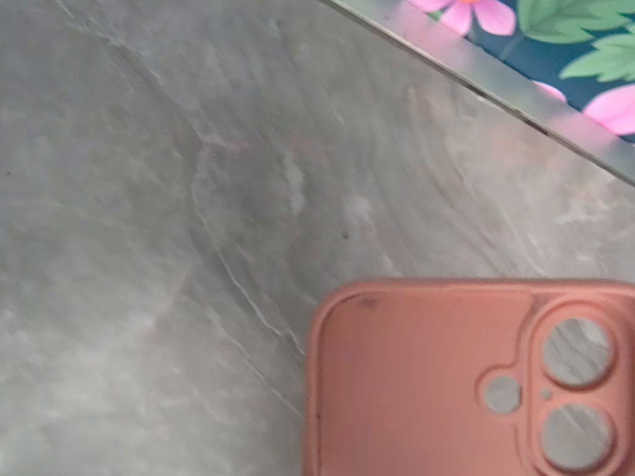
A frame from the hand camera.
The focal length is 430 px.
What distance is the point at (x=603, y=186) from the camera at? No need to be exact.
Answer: Approximately 25 cm.
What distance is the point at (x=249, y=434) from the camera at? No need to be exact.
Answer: Approximately 16 cm.
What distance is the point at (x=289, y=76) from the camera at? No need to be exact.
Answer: Approximately 19 cm.
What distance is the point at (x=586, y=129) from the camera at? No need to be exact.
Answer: Approximately 26 cm.
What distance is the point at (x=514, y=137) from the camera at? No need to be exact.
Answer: Approximately 23 cm.
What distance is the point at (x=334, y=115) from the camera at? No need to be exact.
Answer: Approximately 19 cm.
